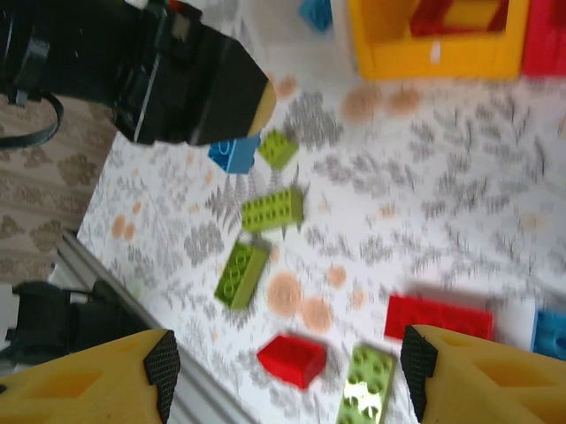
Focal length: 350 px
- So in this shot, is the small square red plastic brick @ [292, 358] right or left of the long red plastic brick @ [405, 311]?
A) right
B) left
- B) left
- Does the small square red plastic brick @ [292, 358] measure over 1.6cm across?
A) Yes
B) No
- A) Yes
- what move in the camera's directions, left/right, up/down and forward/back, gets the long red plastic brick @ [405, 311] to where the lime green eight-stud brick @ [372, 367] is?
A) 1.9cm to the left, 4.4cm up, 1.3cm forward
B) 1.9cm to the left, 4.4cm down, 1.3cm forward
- B) 1.9cm to the left, 4.4cm down, 1.3cm forward
